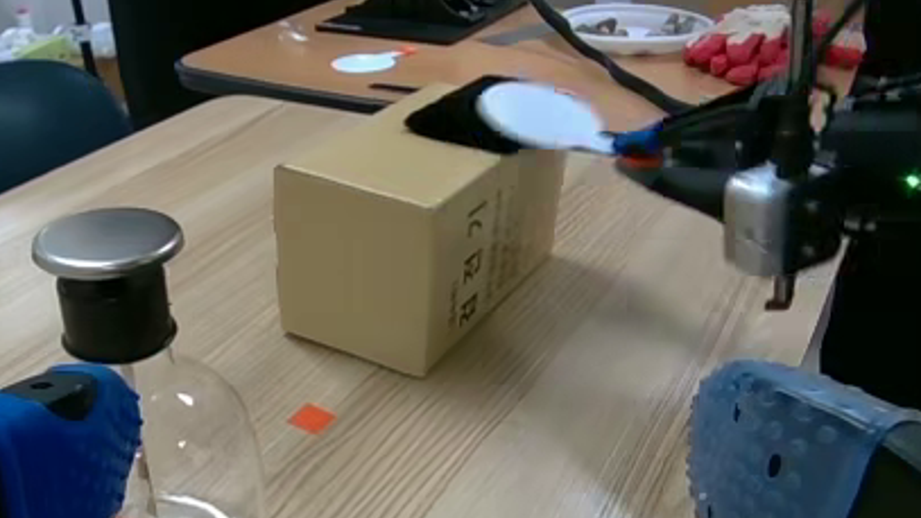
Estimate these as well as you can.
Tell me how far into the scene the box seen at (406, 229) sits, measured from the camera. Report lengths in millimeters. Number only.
441

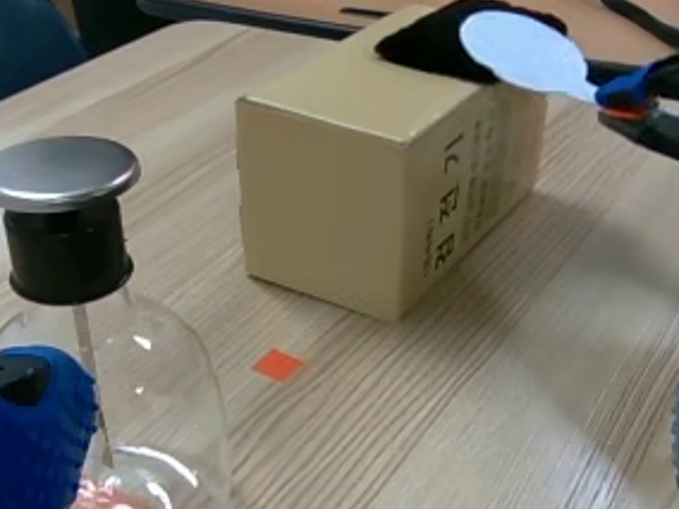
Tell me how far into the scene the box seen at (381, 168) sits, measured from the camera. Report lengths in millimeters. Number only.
436

